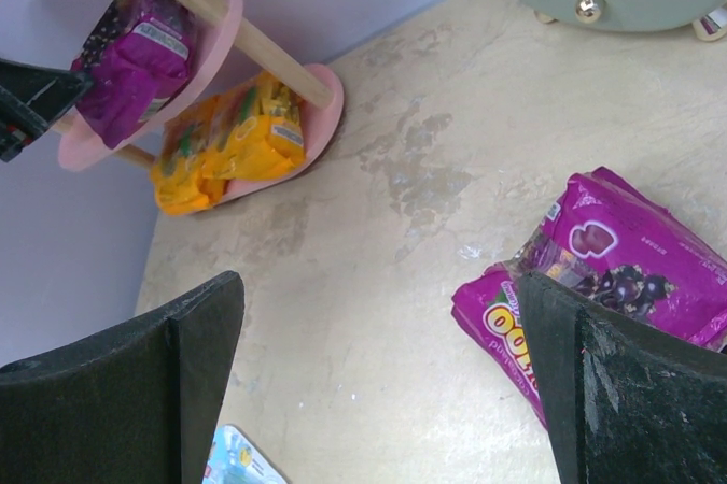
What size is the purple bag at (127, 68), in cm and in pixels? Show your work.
Physical span ≈ 15.1 cm
Opposite edges: (86, 120), (178, 5)
Span in the image = √((178 − 86)² + (120 − 5)²) = 147 px
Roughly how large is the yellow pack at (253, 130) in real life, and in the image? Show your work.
Physical span ≈ 12.8 cm
Opposite edges: (253, 79), (253, 180)
Span in the image = 180 − 79 = 101 px
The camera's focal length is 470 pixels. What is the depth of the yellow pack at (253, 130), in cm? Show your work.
Depth = focal length × physical span / span in the image = 470 × 12.8 / 101 = 59.6 cm
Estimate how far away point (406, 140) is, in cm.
53.6
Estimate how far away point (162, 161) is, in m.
0.701
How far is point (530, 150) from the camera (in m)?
0.436
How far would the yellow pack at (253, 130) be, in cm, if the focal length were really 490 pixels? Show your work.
Depth = focal length × physical span / span in the image = 490 × 12.8 / 101 = 62.1 cm
